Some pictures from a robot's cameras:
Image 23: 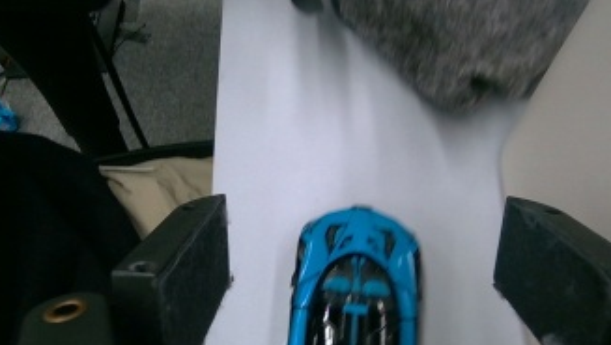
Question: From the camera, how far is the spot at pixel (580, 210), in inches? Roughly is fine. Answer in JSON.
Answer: {"value_in": 7}

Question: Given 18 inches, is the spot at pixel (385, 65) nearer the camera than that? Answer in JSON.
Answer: {"value": true}

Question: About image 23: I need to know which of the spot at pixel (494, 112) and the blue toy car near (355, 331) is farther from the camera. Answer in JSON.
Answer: {"value": "spot at pixel (494, 112)"}

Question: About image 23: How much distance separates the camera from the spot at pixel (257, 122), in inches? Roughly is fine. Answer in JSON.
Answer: {"value_in": 11}

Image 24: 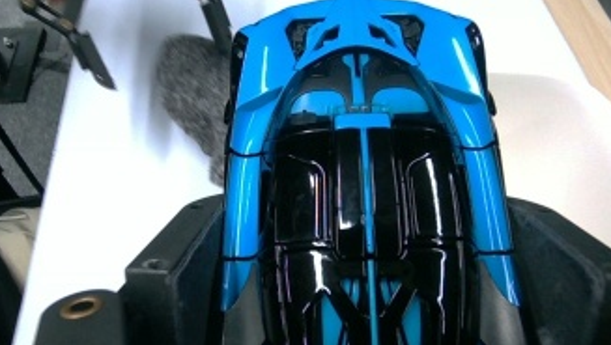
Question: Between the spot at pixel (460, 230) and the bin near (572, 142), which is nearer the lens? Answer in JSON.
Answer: {"value": "spot at pixel (460, 230)"}

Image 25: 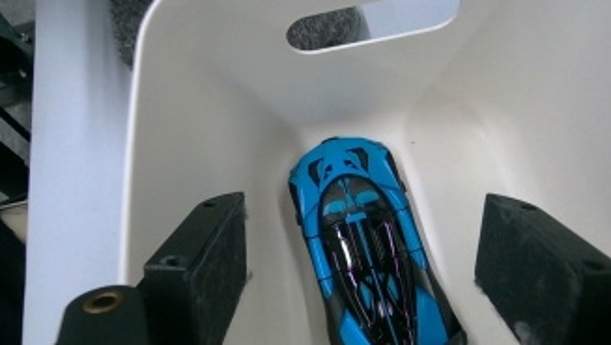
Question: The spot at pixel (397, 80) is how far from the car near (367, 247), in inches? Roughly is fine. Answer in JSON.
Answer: {"value_in": 4}

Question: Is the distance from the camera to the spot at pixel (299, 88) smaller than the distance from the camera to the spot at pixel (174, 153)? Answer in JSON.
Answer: {"value": false}

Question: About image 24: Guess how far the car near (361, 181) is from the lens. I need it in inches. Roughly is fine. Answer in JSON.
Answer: {"value_in": 3}

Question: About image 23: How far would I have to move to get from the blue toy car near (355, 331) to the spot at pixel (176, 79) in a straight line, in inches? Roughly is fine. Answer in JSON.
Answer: {"value_in": 45}

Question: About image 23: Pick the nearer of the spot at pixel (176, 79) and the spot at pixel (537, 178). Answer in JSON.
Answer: {"value": "spot at pixel (537, 178)"}

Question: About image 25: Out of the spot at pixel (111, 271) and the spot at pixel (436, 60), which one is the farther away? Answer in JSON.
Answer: {"value": "spot at pixel (111, 271)"}

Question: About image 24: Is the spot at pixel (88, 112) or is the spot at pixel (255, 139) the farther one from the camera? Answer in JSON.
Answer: {"value": "spot at pixel (88, 112)"}

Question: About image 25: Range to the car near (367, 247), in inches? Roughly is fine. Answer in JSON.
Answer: {"value_in": 9}

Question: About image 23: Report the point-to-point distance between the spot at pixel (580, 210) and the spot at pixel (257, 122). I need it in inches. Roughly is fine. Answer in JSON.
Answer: {"value_in": 8}

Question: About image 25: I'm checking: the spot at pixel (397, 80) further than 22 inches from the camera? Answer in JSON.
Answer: {"value": false}

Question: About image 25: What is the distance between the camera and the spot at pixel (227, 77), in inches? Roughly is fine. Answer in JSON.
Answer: {"value_in": 8}

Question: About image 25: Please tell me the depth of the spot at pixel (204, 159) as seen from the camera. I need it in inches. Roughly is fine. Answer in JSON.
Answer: {"value_in": 7}

